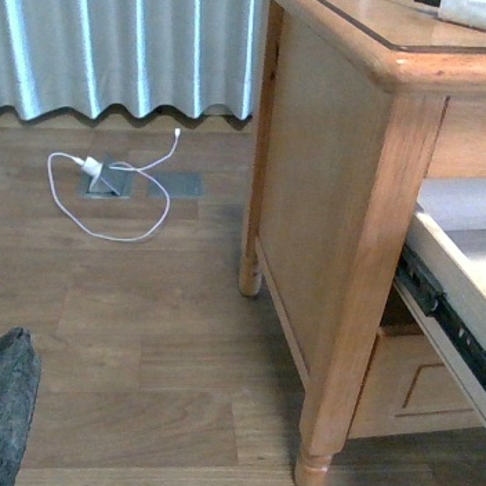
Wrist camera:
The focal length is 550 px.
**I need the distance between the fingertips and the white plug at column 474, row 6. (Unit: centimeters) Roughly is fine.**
about 38 cm

